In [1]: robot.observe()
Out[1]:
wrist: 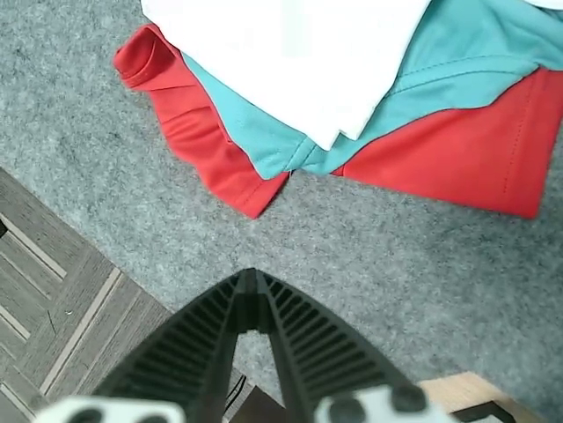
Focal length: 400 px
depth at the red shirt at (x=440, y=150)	22 centimetres
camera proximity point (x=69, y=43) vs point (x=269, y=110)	Point (x=269, y=110)
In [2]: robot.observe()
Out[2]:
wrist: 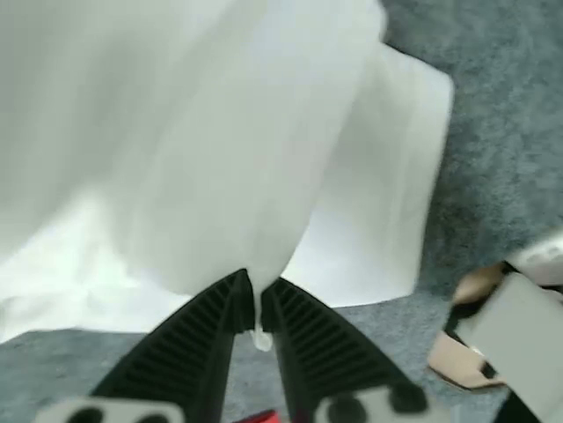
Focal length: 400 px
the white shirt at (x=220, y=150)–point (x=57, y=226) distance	6 centimetres
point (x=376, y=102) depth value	15 centimetres
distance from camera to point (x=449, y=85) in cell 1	21 centimetres
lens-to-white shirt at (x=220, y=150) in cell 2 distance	14 centimetres
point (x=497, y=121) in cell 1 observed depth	21 centimetres
